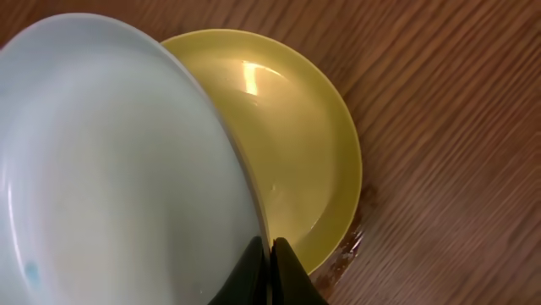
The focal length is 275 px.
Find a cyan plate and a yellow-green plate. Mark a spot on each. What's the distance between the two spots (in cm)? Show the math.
Cyan plate: at (111, 171), depth ≈ 12.5 cm
Yellow-green plate: at (296, 144), depth ≈ 19.6 cm
Gap in the image plane ≈ 9.3 cm
Depth gap = 19.6 - 12.5 = 7.1 cm
Total distance = √(gap in the image plane² + depth gap²) = √(9.3² + 7.1²) = 11.7 cm
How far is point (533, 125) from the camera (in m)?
0.186
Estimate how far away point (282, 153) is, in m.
0.197
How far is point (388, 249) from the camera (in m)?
0.204
